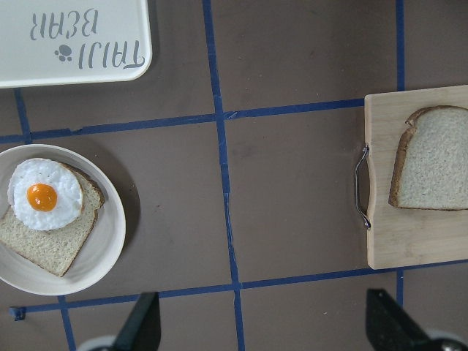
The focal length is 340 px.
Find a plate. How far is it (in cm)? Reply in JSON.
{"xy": [99, 252], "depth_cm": 45.6}
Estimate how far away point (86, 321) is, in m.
0.485
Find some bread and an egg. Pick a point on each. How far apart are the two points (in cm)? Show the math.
Bread: pixel (429, 180), depth: about 44.0 cm
Egg: pixel (44, 194), depth: about 41.5 cm
Gap across the image: about 48.5 cm
Depth gap = 44.0 - 41.5 = 2.5 cm
Straight-line distance = sqrt(gap across the image^2 + depth gap^2) = sqrt(48.5^2 + 2.5^2) = 48.6 cm
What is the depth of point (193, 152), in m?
0.445
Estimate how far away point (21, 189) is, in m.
0.417
